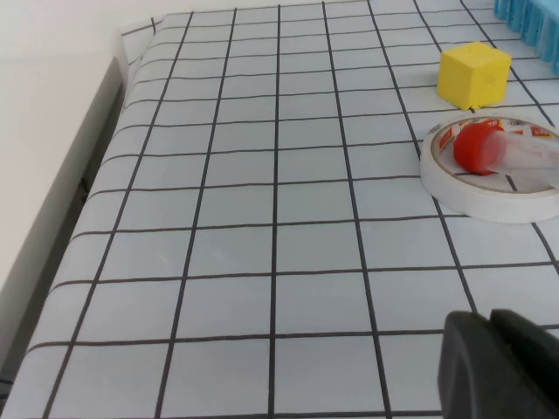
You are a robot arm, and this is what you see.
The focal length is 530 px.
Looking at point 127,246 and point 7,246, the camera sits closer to point 127,246.
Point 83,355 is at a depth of 26 centimeters.
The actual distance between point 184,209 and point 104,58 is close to 41 centimeters.
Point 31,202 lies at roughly 44 centimeters from the camera.
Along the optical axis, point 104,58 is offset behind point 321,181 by 31 centimeters.
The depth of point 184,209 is 35 centimeters.
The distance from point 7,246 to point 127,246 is 13 centimeters.
